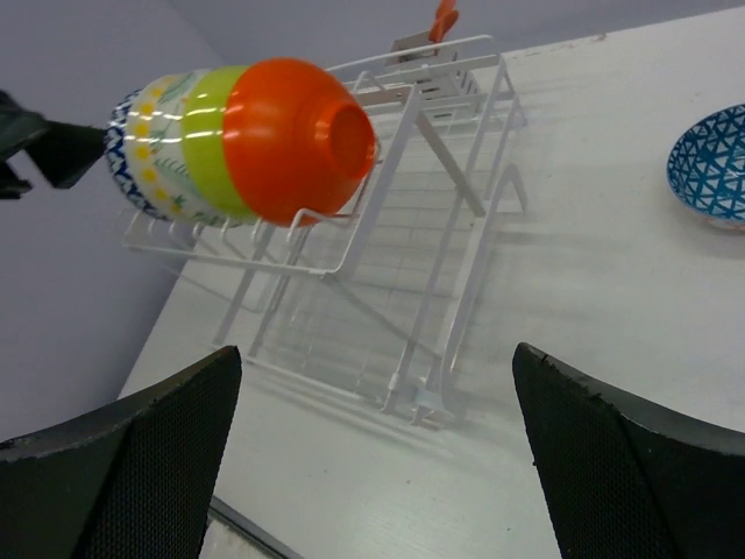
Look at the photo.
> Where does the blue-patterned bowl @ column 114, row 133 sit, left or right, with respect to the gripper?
left
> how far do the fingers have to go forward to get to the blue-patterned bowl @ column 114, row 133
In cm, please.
About 22.9 centimeters.
